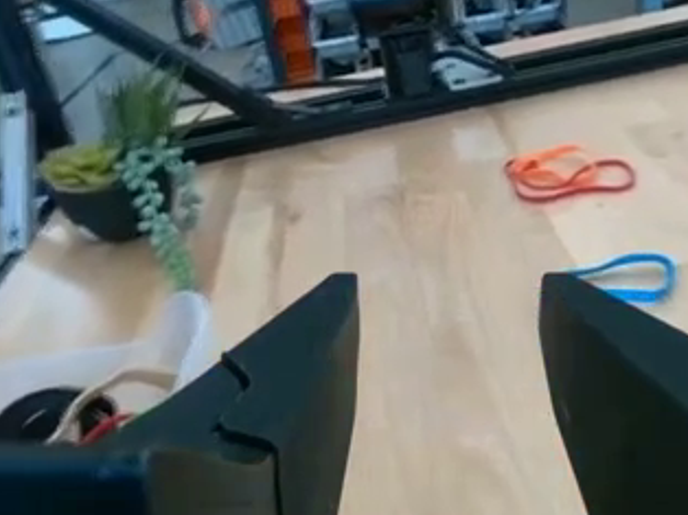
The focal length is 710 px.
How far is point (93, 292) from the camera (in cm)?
50.8
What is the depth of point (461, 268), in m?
0.446
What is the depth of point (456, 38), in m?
0.739
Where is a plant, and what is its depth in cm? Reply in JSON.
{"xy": [79, 165], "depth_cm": 54.0}
